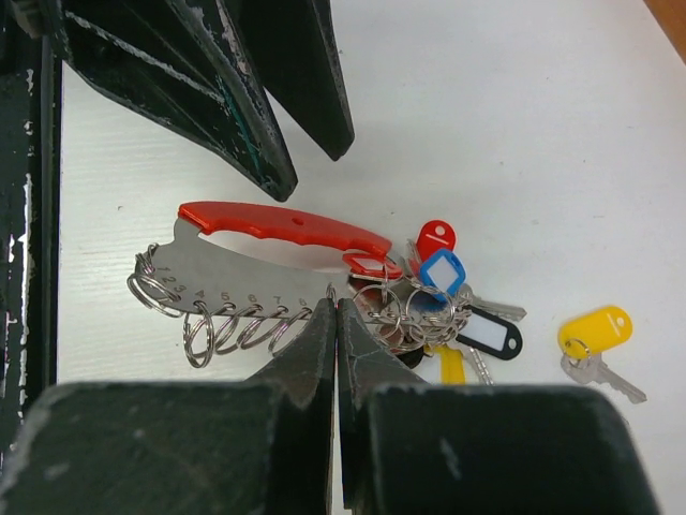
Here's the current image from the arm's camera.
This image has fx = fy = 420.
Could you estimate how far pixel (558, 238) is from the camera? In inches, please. Pixel (558, 238) sits about 10.2in away.
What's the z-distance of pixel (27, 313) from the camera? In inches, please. Close to 8.6in.
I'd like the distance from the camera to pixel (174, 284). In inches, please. About 5.8in from the camera.
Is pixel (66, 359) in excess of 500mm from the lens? No
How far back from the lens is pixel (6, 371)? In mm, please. That's 211mm.
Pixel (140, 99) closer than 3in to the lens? No
